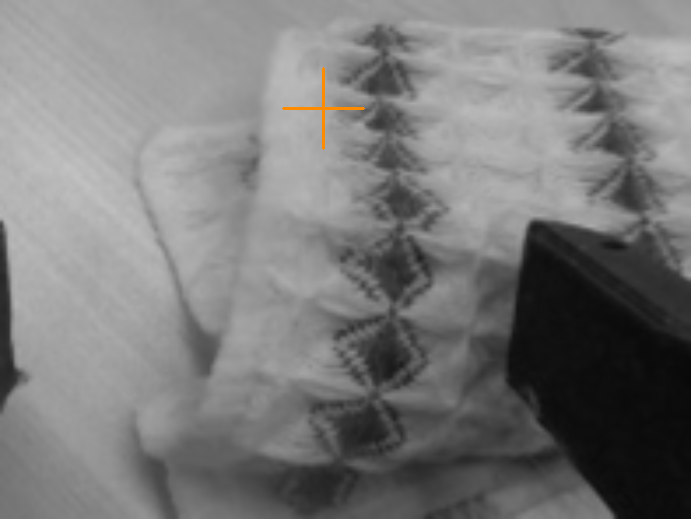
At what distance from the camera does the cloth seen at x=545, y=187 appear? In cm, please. Roughly 13.5 cm
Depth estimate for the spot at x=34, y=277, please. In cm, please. Roughly 13.1 cm
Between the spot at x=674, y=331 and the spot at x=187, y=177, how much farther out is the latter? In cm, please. Roughly 6.7 cm
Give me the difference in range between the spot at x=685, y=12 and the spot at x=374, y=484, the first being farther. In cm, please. Roughly 6.0 cm
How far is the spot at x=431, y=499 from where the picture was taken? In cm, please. Roughly 12.9 cm
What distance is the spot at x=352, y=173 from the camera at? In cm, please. Roughly 13.0 cm
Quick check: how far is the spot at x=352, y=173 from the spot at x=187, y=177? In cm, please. Roughly 3.4 cm
